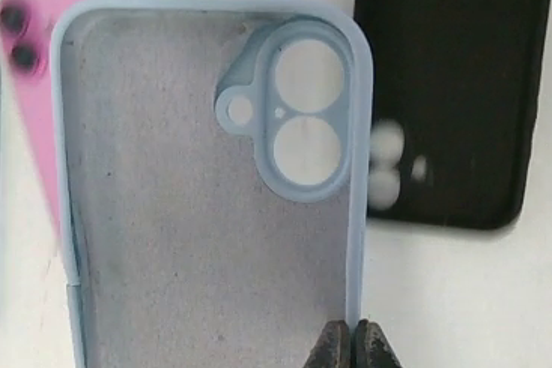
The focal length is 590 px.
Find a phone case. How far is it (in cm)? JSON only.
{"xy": [212, 259], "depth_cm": 15.4}
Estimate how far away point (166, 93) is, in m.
0.15
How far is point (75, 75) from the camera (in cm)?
14.6
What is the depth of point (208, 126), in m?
0.15
